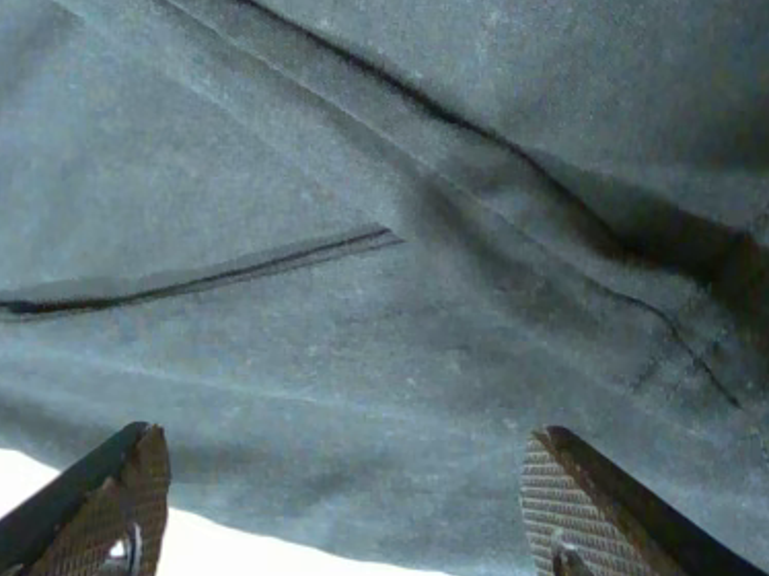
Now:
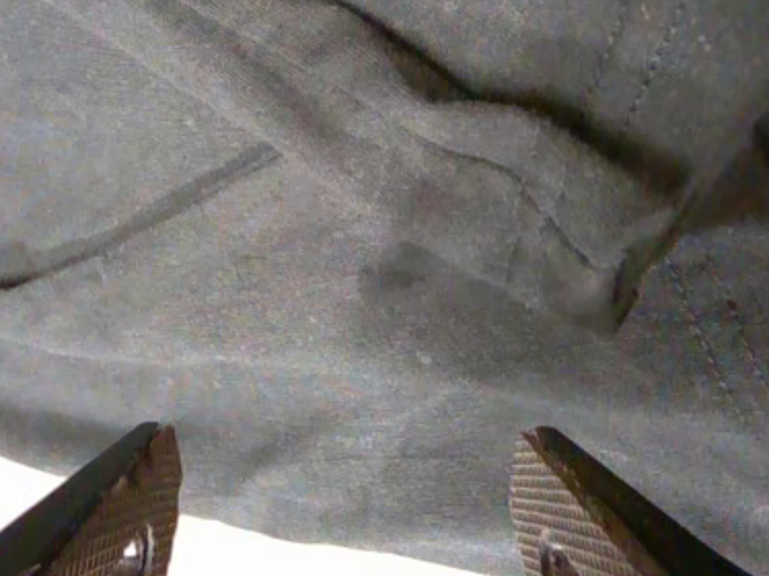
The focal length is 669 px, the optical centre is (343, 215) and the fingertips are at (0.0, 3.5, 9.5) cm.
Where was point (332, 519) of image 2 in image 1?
[392, 543]
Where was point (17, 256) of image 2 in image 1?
[95, 283]
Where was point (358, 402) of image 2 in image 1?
[429, 444]
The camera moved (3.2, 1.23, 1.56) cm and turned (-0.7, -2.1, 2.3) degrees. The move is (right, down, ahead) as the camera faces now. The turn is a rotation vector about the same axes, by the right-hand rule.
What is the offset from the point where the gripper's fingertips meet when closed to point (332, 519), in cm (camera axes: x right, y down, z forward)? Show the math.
Same point in image 1: (392, 543)
Lens distortion: small
Without the rotation = (392, 543) rotated by (0.7, 2.1, -2.3) degrees = (429, 531)
Disparity in x = 429 - 332 = 97 px
Pixels from centre = 429 - 343 = 86 px
Depth = (focal length * move right - pixels from centre * move ahead) / disparity = (669 * 3.2 - 86 * 1.56) / 97 = (2140.8 - 134.16) / 97 = 2006.64 / 97 = 20.7 cm
Right of the camera = (x - centre x) * depth / focal length = (332 - 343) * 20.7 / 669 = -0.3 cm
Down from the camera = (y - centre y) * depth / focal length = (519 - 215) * 20.7 / 669 = 9.4 cm
From the fingertips = (right, down, depth) - fingertips = (-0.3, 9.4, 20.7) - (0.0, 3.5, 9.5) = (-0.3, 5.9, 11.2) cm
Between the fingers? no
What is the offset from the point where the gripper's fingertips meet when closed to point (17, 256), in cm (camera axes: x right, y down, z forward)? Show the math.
Same point in image 1: (95, 283)
Lens distortion: small
Without the rotation = (95, 283) rotated by (0.7, 2.1, -2.3) degrees = (126, 283)
Disparity in x = 126 - 17 = 109 px
Pixels from centre = 126 - 343 = -217 px
Depth = (focal length * move right - pixels from centre * move ahead) / disparity = (669 * 3.2 - (-217) * 1.56) / 109 = (2140.8 - (-338.52)) / 109 = 2479.32 / 109 = 22.7 cm
Right of the camera = (x - centre x) * depth / focal length = (17 - 343) * 22.7 / 669 = -11.1 cm
Down from the camera = (y - centre y) * depth / focal length = (256 - 215) * 22.7 / 669 = 1.4 cm
From the fingertips = (right, down, depth) - fingertips = (-11.1, 1.4, 22.7) - (0.0, 3.5, 9.5) = (-11.1, -2.1, 13.2) cm
Between the fingers? no
